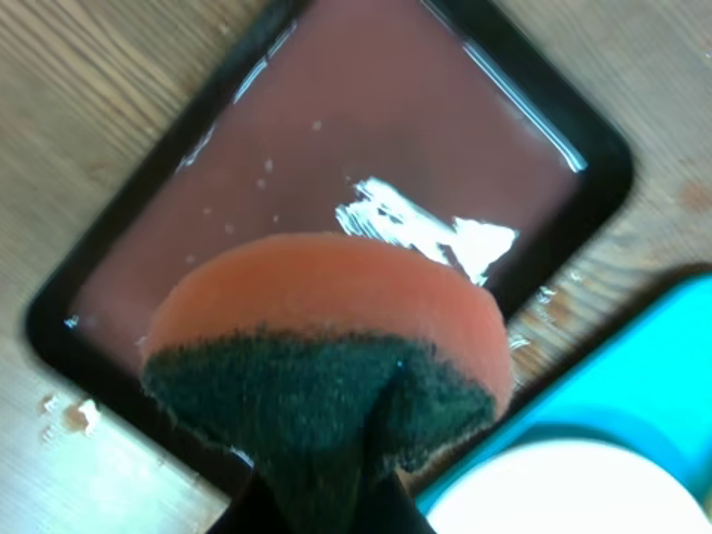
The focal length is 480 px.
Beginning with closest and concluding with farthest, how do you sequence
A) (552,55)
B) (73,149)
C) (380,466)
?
(380,466) < (73,149) < (552,55)

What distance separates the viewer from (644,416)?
310mm

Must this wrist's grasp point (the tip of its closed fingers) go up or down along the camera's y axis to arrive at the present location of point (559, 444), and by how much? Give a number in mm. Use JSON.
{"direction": "down", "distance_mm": 72}

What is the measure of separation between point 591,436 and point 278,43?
295 millimetres

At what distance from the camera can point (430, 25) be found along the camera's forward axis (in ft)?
0.815

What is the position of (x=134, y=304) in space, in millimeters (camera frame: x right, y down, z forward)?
(-123, 21, 258)

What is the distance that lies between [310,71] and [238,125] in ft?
0.153

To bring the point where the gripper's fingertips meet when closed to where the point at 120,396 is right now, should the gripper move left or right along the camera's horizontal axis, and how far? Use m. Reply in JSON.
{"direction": "left", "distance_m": 0.118}

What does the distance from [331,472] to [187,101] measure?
0.757 ft

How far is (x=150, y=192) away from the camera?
0.245 metres

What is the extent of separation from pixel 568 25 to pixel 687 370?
8.50 inches

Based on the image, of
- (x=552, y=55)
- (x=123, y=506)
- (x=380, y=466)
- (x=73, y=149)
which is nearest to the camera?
(x=380, y=466)

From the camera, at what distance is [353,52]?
247mm

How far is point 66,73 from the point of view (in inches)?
9.34

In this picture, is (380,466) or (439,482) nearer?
(380,466)

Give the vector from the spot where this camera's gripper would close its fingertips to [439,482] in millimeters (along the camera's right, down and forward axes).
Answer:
(58, 97, 200)

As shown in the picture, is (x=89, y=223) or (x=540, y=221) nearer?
(x=89, y=223)

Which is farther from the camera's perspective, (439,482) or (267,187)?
(439,482)

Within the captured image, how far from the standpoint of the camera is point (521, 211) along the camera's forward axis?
274 millimetres

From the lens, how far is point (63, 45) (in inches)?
9.24

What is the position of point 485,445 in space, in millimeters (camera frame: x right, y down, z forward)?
(78, 108, 295)

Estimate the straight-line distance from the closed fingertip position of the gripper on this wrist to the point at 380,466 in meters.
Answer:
0.030

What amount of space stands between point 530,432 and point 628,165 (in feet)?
0.541

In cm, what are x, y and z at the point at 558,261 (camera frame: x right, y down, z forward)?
(10.1, -0.3, 24.9)

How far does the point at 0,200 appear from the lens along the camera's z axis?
24.5cm

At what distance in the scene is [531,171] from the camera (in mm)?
269

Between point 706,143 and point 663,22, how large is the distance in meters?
0.071
